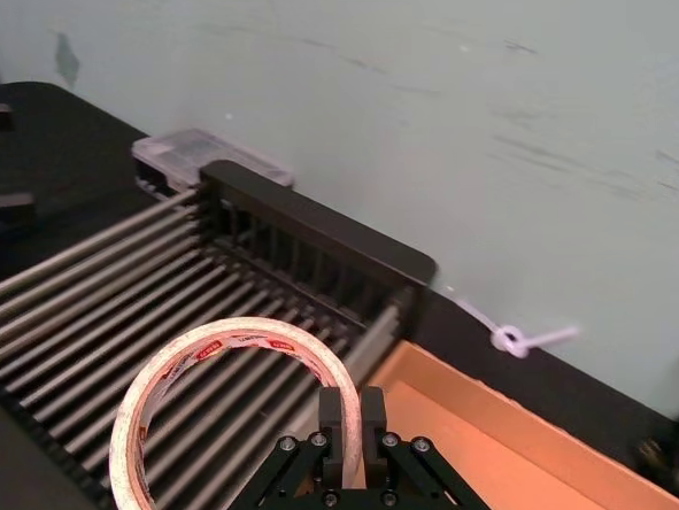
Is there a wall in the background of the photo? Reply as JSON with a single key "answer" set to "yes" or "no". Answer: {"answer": "yes"}
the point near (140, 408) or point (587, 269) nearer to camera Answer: the point near (140, 408)
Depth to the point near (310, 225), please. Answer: 33.5 cm
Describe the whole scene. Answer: A black gripper holds a ring-shaped roll of tape above a black rack with a row of metal rods. An orange open box sits to the right, and a clear plastic case lies behind the rack. They are on a dark surface against a pale, scuffed wall, with a small pale looped object near the wall.
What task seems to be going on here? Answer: Moving a roll of tape
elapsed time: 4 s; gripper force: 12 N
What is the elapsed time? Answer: 4 s
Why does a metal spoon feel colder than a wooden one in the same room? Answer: Metal conducts heat away from your hand faster than wood does.
